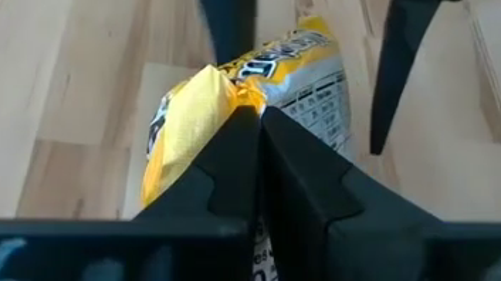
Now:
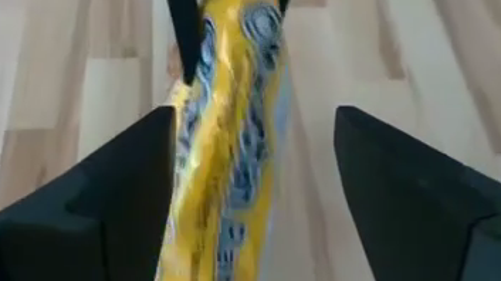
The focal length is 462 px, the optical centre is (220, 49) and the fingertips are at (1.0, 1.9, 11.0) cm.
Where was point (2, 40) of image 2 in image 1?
[41, 23]
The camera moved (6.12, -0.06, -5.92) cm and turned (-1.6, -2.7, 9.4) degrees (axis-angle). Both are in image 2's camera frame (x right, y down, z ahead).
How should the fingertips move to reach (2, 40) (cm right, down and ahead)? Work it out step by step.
Match in image 1: (41, 23)
Lens distortion: small
Without the rotation = (41, 23) rotated by (1.6, 2.7, -9.4) degrees = (62, 38)
Disparity in x = 62 − 2 = 60 px
Pixels from centre = 62 − 220 = -158 px
Depth = (focal length × move right − pixels from centre × move ahead) / disparity = (462 × 6.12 − (-158) × (-5.92)) / 60 = (2827.44 − 935.36) / 60 = 1892.08 / 60 = 31.5 cm
Right of the camera = (x − centre x) × depth / focal length = (2 − 220) × 31.5 / 462 = -14.9 cm
Down from the camera = (y − centre y) × depth / focal length = (40 − 49) × 31.5 / 462 = -0.6 cm
From the fingertips = (right, down, depth) − fingertips = (-14.9, -0.6, 31.5) − (1.0, 1.9, 11.0) = (-15.9, -2.5, 20.5) cm
Between the fingers? no
